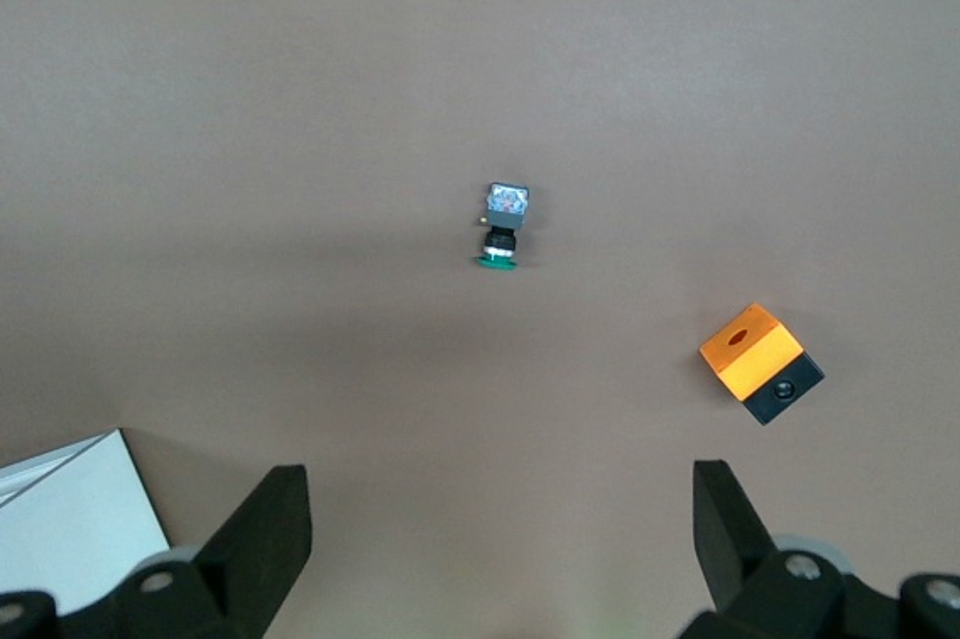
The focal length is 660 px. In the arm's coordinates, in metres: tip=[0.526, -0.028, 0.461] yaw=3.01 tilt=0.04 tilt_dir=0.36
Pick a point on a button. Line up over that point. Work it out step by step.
Button: pixel (502, 227)
Going straight down, the gripper lands at: (544, 233)
Offset right in the picture ≈ -0.037 m
Offset up in the picture ≈ 0.009 m
Picture right, in the arm's axes = (cos(yaw), sin(yaw)) = (cos(3.01), sin(3.01)) = (-0.991, 0.131)
Picture up, in the arm's axes = (-sin(yaw), cos(yaw)) = (-0.131, -0.991)
Move = offset right × picture right + offset up × picture up = -0.037 × (-0.991, 0.131) + 0.009 × (-0.131, -0.991) = (0.035, -0.014) m
Target = tip + move = (0.526, -0.028) + (0.035, -0.014) = (0.561, -0.042) m
Distance to move = √(0.035² + (-0.014)²) = 0.038 m
Lined up to begin with (within 0.02 m)? 0.038 ≥ 0.02, so no
